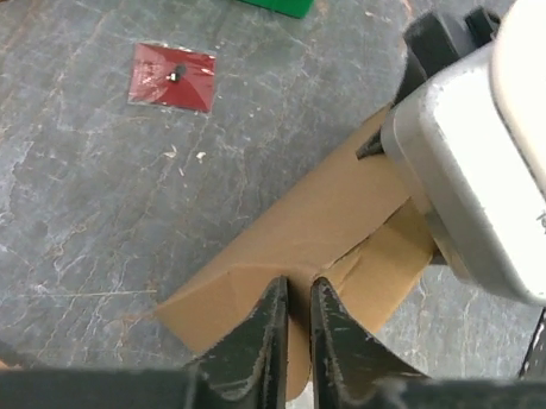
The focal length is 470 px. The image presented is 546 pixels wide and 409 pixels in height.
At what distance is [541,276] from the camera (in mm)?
69

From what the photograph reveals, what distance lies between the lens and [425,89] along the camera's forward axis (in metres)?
0.073

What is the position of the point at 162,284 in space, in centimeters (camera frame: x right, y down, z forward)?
(-8.4, 6.2, 36.2)

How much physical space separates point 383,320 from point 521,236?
0.446ft

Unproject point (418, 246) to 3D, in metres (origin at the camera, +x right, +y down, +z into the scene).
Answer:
(0.068, 0.020, 0.214)

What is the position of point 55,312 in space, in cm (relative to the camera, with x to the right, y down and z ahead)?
(-15.4, 7.7, 33.7)

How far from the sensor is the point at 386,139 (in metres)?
0.088

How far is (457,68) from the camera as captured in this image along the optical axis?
7.3 cm

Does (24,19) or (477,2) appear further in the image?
(477,2)

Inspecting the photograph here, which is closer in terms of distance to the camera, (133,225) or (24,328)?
(24,328)

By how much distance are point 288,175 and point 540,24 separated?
357mm

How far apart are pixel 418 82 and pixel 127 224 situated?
277 mm

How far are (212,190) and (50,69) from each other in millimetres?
167

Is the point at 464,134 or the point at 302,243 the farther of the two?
the point at 302,243

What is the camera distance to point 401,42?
52.4cm

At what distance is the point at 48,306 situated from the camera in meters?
0.337

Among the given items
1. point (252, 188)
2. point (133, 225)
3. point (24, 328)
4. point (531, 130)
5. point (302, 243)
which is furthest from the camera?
point (252, 188)

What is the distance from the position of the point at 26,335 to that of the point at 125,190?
12.6 cm

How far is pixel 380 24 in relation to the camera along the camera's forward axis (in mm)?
525

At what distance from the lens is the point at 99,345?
0.335 meters

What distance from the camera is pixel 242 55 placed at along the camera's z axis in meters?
0.460

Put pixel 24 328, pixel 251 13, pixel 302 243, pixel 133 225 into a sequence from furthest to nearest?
pixel 251 13 > pixel 133 225 > pixel 24 328 > pixel 302 243

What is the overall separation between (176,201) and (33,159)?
0.365 feet
